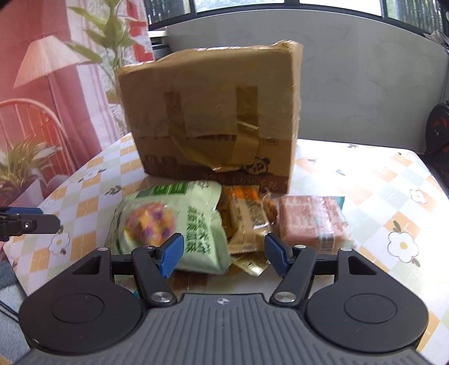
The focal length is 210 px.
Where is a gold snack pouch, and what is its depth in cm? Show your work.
Position in the image: (248, 217)
Opposite edges: (231, 219), (266, 217)
Apparent span = √((266 - 231)² + (219 - 217)²) = 35 px
Physical span ≈ 4.2 cm
Depth = focal length × physical span / apparent span = 210 × 4.2 / 35 = 25.2 cm
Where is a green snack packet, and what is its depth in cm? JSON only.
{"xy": [187, 203], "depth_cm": 21.6}
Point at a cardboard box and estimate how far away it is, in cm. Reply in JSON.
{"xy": [217, 114], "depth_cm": 27.5}
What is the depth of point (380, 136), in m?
1.27
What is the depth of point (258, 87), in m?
0.23
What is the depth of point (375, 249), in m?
0.21
